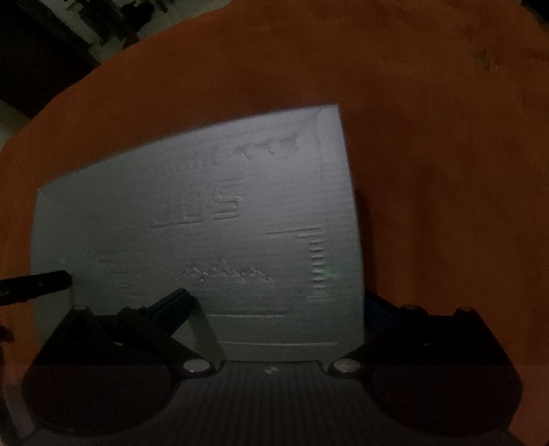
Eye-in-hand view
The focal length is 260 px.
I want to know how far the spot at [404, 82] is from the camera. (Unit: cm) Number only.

22.1

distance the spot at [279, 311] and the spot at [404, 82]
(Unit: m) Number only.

0.267

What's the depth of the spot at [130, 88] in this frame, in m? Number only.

0.352

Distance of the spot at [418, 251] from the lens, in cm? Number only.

18.9

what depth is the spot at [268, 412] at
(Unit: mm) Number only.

42

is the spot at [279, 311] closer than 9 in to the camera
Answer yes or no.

Yes

